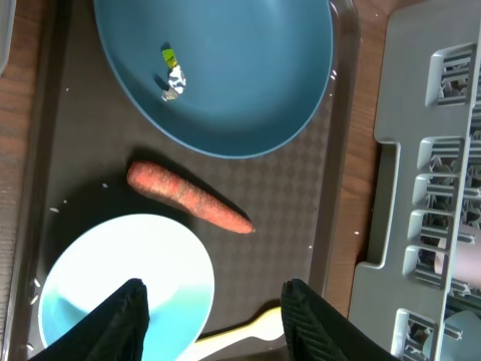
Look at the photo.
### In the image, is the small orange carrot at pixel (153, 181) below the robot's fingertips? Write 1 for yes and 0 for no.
0.

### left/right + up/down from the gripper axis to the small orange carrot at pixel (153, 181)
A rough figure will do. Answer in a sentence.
The gripper should go 44 millimetres to the left and 35 millimetres down.

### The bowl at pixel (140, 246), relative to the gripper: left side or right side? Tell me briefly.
Confirmed: left.

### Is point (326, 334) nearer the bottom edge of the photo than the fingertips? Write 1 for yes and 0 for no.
1.

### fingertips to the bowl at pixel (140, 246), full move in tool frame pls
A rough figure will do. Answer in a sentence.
Measured from the fingertips in gripper coordinates, the bowl at pixel (140, 246) lies 56 millimetres to the left, 86 millimetres down and 136 millimetres forward.

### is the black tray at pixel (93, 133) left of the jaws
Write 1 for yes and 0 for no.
1

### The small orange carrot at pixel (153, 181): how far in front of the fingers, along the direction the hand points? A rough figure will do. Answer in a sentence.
That'd be 149 millimetres.

